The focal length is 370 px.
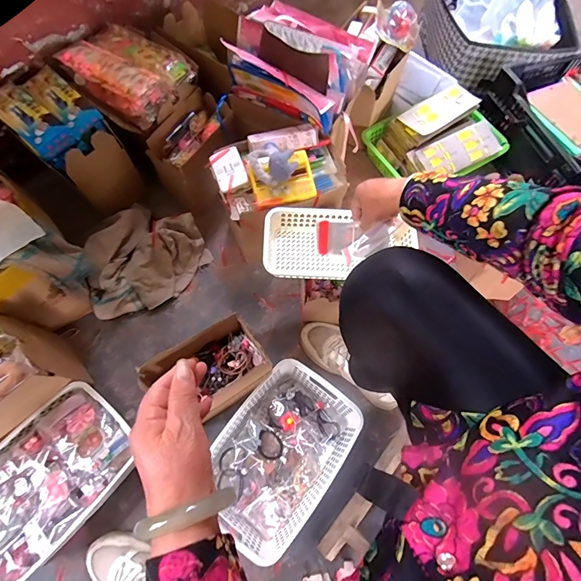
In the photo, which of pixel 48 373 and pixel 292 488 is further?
pixel 292 488

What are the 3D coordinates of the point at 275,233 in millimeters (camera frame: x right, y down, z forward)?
(-28, -108, 688)

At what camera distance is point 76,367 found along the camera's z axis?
721mm

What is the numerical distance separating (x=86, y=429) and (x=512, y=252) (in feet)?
2.293

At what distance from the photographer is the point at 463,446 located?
0.275 meters

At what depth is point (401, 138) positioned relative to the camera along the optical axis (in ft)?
3.084

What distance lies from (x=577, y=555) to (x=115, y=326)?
0.826 metres

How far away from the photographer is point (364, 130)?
0.952 m

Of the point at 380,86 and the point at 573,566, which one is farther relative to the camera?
the point at 380,86

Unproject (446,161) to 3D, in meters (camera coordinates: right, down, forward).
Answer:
(0.380, -0.315, 0.896)

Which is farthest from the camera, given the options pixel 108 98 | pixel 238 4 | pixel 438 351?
pixel 238 4

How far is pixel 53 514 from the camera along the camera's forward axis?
0.594 meters

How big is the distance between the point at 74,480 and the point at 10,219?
441 millimetres

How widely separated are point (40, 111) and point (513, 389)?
0.892 metres

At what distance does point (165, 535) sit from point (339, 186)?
61.9 centimetres

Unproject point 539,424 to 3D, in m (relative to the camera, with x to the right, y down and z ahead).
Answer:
(0.158, 0.085, 0.234)

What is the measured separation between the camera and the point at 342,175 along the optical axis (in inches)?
28.47

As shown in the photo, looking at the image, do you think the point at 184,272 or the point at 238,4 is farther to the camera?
the point at 238,4

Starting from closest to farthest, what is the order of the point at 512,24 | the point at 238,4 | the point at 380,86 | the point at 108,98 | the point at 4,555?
the point at 4,555 < the point at 108,98 < the point at 380,86 < the point at 512,24 < the point at 238,4

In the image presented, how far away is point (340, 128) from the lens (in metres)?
0.818

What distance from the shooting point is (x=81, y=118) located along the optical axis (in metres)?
0.724

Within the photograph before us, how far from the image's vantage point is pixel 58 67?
0.801 m

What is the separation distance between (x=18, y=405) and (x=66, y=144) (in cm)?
48.8
